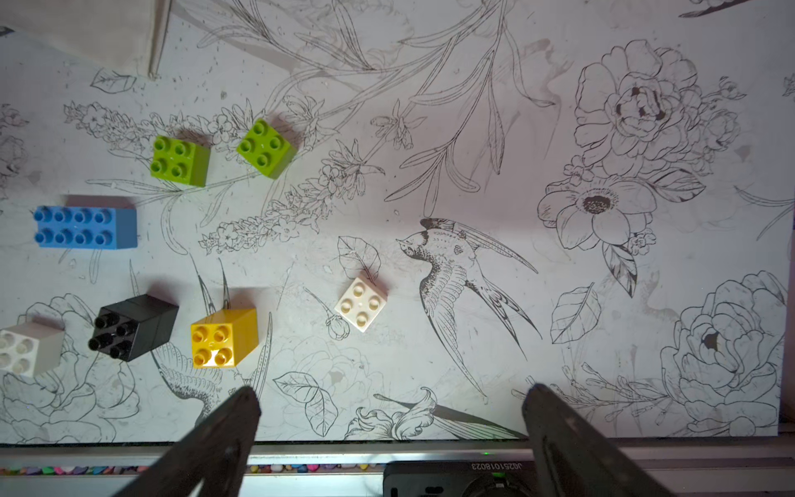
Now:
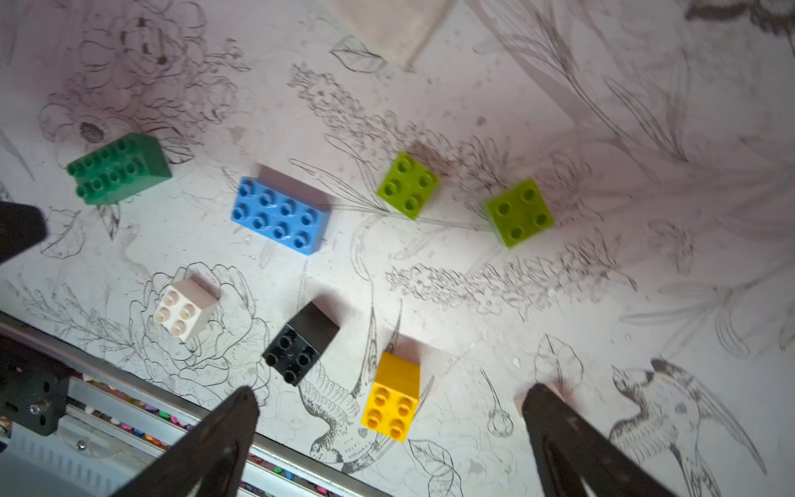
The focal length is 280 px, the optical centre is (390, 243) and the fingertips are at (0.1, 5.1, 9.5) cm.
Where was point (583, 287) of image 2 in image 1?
[348, 187]
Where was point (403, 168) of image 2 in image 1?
[160, 146]
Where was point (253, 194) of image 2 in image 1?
[50, 216]
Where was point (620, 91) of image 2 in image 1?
[309, 39]
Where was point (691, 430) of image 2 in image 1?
[473, 263]
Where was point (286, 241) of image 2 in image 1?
[90, 243]
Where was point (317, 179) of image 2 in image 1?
[115, 188]
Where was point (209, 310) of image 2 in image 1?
[54, 341]
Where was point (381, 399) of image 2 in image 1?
[199, 336]
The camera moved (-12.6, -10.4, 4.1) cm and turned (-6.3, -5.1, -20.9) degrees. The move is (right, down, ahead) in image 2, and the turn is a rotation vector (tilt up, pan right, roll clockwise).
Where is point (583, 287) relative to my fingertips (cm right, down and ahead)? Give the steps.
In image 1: (348, 187)
Lens distortion: small
Without the rotation = (348, 187) rotated by (6.3, 5.1, 20.9) degrees = (401, 148)
Shift in x = 401 - 583 = -182 px
Pixels from centre = 401 - 390 = 11 px
Depth = (focal length · move right - pixels from centre · move ahead) / shift = (280 · (-12.6) - 11 · 4.1) / (-182) = (-3528 - 45.1) / (-182) = -3573.1 / (-182) = 19.6 cm
Right of the camera ≈ 13.5 cm
Down from the camera ≈ 2.9 cm
Offset = (right, down, depth) - fingertips = (13.5, 2.9, 19.6) - (0.1, 5.1, 9.5) = (13.4, -2.2, 10.1) cm
Would the fingertips close on that exact spot? no
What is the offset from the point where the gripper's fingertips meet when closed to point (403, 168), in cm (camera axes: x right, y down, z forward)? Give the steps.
In image 1: (160, 146)
Lens distortion: small
Without the rotation = (160, 146) rotated by (6.3, 5.1, 20.9) degrees = (240, 45)
Shift in x = 240 - 403 = -163 px
Pixels from centre = 240 - 390 = -150 px
Depth = (focal length · move right - pixels from centre · move ahead) / shift = (280 · (-12.6) - (-150) · 4.1) / (-163) = (-3528 - (-615)) / (-163) = -2913 / (-163) = 17.9 cm
Right of the camera ≈ 0.8 cm
Down from the camera ≈ -4.5 cm
Offset = (right, down, depth) - fingertips = (0.8, -4.5, 17.9) - (0.1, 5.1, 9.5) = (0.7, -9.6, 8.4) cm
Would the fingertips close on that exact spot? no
